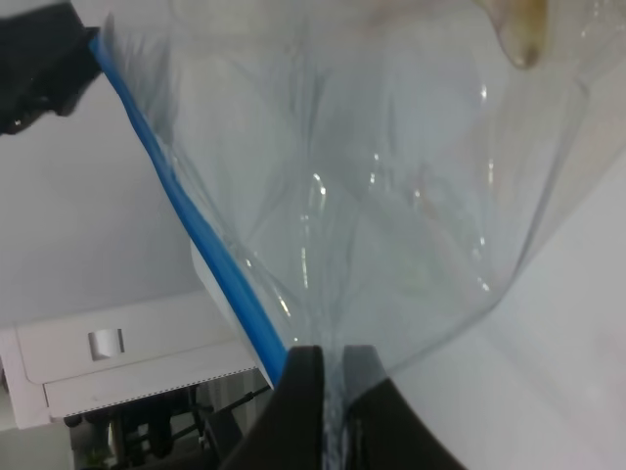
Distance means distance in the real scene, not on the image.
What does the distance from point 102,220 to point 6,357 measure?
0.407 metres

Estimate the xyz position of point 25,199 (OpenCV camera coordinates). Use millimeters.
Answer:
(-366, -46, 762)

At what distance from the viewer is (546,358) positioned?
0.723 feet

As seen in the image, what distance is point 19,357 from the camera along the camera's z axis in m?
1.052

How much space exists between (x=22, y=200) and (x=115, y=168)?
12.3cm

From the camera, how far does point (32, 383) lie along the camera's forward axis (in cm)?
109.6

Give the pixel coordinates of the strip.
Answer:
[205,255]

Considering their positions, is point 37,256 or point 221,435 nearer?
point 221,435

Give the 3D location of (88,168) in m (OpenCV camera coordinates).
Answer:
(-0.285, -0.084, 0.756)

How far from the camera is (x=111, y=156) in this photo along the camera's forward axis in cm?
75.2

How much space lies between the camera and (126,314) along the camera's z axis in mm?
1045

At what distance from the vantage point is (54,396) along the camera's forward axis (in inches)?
44.45

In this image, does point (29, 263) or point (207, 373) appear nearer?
point (29, 263)

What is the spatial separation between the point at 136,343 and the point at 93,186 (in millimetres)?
414

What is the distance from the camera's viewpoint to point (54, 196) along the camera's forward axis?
2.522ft

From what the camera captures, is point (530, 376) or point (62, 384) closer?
point (530, 376)

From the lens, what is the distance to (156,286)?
37.00 inches

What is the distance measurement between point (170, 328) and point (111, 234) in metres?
0.311
